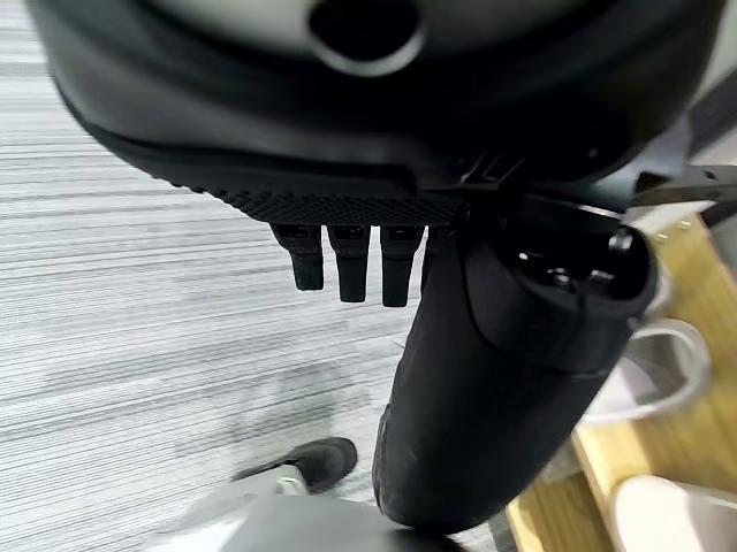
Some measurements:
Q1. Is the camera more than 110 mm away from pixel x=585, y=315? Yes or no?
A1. no

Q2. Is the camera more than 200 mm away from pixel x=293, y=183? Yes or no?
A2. no

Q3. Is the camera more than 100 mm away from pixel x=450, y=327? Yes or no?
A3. no

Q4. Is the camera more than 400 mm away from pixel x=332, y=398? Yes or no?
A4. yes

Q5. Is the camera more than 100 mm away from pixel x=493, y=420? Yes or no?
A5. no

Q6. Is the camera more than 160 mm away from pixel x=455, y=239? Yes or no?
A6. no

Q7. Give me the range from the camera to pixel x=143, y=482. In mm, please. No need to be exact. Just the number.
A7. 446

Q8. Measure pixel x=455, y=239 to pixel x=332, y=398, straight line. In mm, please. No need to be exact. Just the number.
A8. 510

